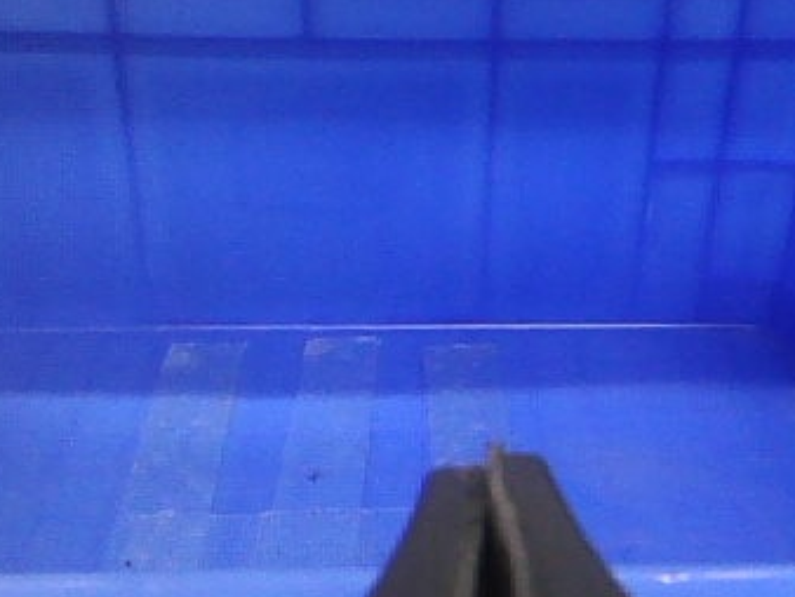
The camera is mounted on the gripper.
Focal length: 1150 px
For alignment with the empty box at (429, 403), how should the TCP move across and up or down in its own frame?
left by 16 mm and down by 135 mm
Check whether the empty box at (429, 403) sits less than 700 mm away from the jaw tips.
yes
